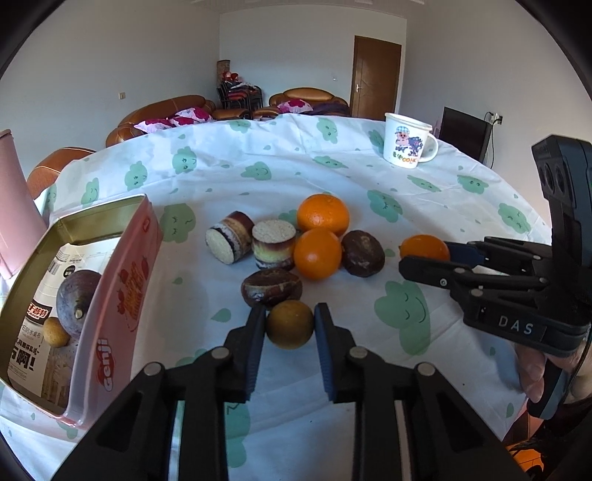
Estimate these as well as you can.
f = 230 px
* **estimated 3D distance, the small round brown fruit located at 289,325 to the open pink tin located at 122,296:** 11.3cm.
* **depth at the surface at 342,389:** 6.4cm.
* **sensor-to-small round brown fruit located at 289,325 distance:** 10.8cm.
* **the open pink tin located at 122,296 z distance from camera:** 11.9cm.
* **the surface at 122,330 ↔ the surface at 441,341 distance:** 21.8cm.
